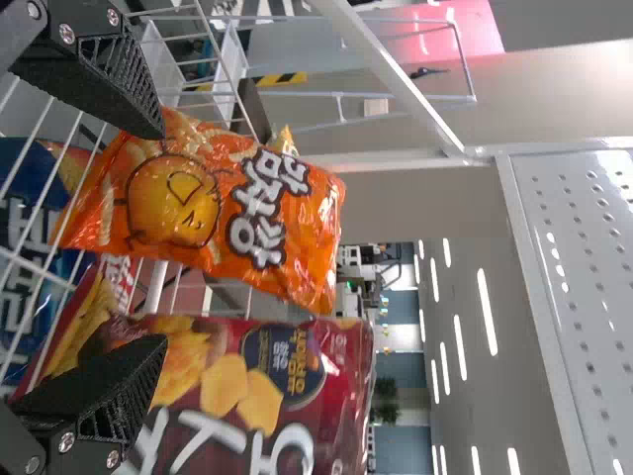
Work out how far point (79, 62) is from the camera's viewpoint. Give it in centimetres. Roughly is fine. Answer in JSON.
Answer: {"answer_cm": 11}
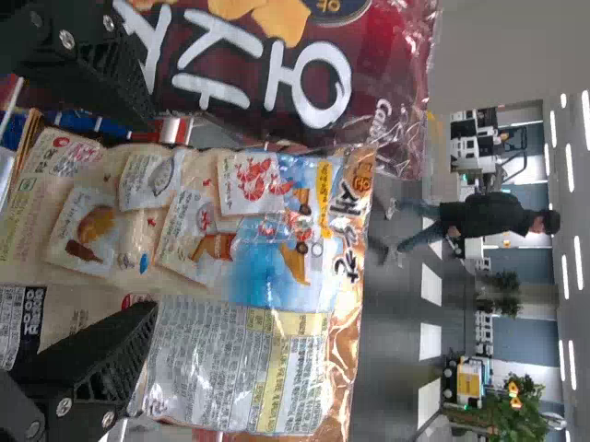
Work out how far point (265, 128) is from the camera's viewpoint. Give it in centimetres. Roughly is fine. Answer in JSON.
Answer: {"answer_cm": 20}
